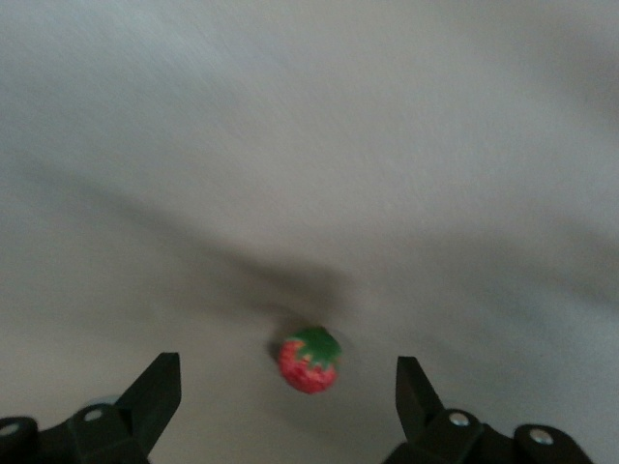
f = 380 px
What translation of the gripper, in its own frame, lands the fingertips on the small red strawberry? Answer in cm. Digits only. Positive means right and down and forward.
(0.9, -0.3, 2.1)
